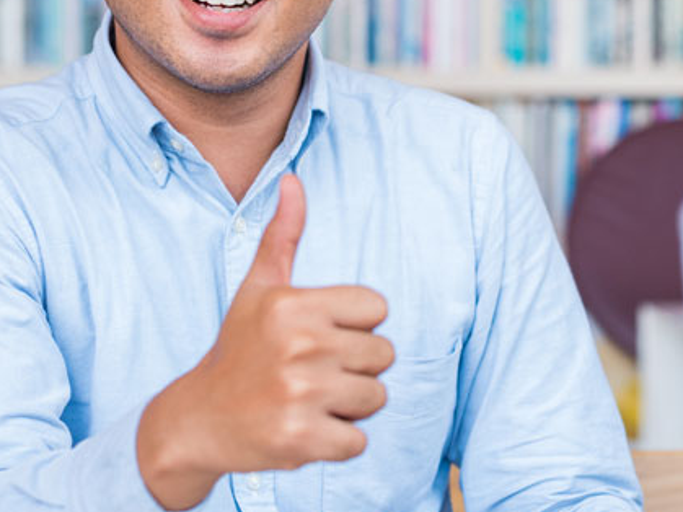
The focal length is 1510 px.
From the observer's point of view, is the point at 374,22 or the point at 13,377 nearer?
the point at 13,377

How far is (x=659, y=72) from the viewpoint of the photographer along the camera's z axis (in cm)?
371

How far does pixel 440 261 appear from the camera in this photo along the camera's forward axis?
4.19ft

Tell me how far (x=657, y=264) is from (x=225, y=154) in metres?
2.77

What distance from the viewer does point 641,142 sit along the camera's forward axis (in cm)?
374

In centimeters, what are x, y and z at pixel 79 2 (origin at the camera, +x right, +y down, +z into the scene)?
(-63, -61, 366)

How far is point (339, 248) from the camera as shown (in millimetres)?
1270

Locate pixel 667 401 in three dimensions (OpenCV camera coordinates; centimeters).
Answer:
(66, 30, 307)

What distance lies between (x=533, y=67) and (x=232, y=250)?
262 cm

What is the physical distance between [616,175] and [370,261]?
258cm

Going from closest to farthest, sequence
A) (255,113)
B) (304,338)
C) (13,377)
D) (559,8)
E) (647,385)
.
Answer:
1. (304,338)
2. (13,377)
3. (255,113)
4. (647,385)
5. (559,8)

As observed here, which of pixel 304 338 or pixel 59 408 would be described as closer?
pixel 304 338

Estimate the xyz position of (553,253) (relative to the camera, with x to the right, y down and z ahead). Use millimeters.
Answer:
(187, -2, 1323)

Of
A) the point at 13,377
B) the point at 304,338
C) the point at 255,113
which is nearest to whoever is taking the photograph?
the point at 304,338

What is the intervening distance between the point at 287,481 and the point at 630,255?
2.81 meters

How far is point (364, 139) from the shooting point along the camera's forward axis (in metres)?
1.33

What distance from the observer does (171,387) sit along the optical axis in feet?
2.63

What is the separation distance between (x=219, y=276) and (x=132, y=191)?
10 cm

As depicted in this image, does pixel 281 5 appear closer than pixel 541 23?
Yes

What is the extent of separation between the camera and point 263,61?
1220 mm

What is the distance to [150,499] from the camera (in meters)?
0.83

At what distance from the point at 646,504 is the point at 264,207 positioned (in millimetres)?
441

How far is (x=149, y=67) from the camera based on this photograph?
4.21 feet
